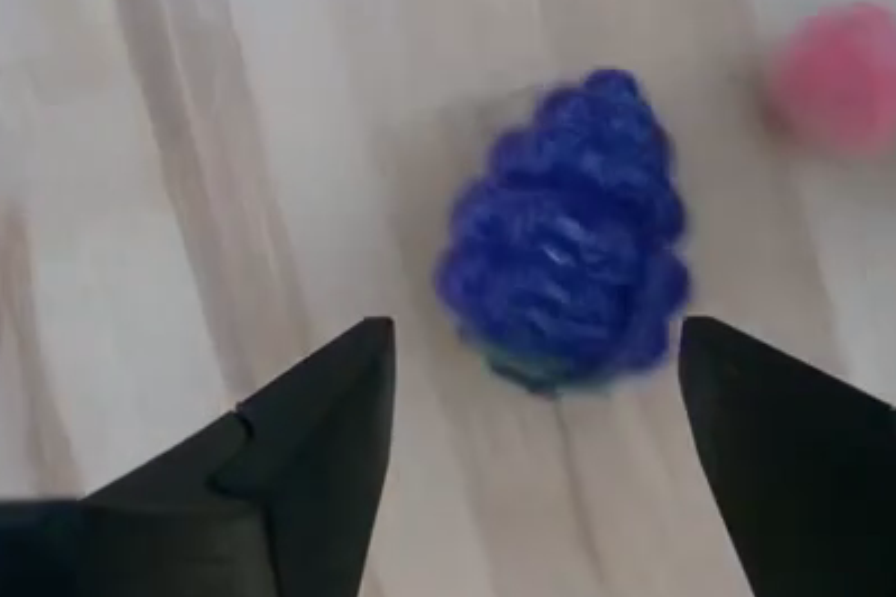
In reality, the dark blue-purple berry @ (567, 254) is 5 cm wide.
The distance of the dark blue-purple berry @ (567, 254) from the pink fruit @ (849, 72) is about 7 cm.
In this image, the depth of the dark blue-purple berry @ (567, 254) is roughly 13 cm.
